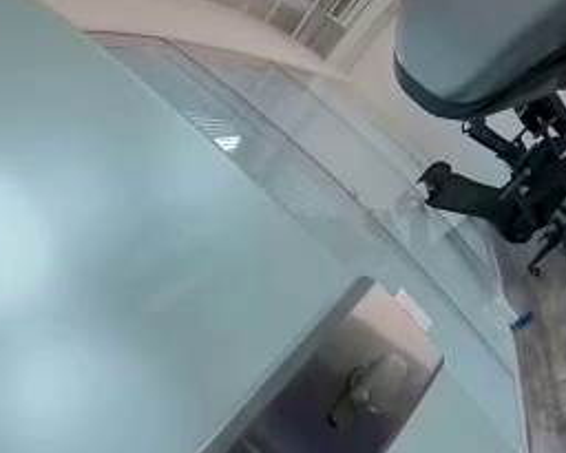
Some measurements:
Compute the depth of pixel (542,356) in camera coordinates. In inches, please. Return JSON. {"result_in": 50.2}
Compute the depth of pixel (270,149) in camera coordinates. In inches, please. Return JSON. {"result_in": 51.1}
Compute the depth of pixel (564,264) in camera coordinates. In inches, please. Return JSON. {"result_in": 69.4}
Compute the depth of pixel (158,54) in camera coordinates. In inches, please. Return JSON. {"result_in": 54.3}
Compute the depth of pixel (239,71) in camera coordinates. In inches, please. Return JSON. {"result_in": 71.4}
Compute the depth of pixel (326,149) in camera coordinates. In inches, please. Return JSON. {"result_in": 66.9}
